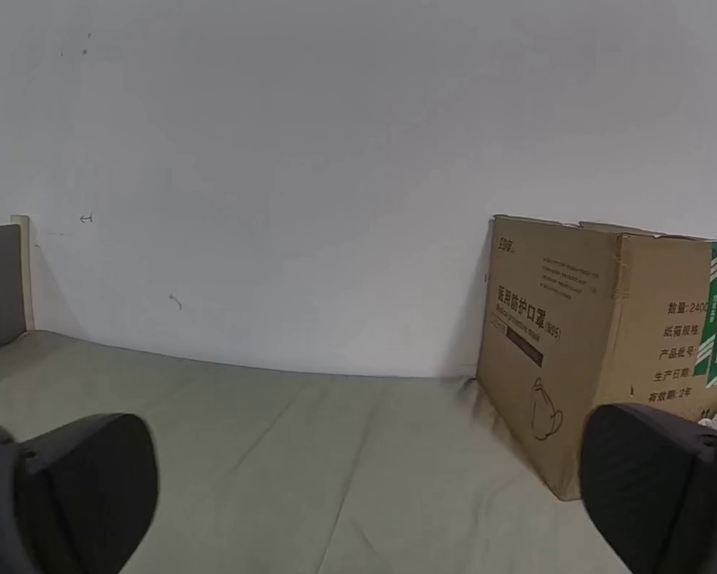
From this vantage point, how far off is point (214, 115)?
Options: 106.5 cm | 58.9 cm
106.5 cm
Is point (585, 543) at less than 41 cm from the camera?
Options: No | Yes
No
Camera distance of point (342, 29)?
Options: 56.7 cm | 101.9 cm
101.9 cm
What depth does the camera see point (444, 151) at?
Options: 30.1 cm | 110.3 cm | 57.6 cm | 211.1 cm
110.3 cm
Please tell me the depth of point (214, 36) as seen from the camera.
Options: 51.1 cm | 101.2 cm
101.2 cm
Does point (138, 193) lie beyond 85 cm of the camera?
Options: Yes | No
Yes
